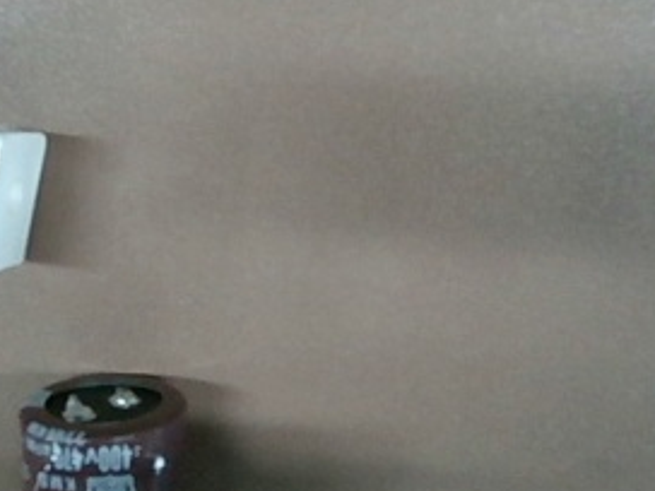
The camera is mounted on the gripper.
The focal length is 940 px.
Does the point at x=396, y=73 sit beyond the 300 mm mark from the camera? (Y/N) N
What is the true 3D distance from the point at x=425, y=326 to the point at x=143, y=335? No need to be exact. About 54 mm
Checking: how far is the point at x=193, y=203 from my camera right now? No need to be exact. About 174 mm
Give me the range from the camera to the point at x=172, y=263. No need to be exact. About 176 mm
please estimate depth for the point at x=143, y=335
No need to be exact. About 179 mm
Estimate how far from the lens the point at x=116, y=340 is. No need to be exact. About 179 mm
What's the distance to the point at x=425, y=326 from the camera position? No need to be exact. About 180 mm
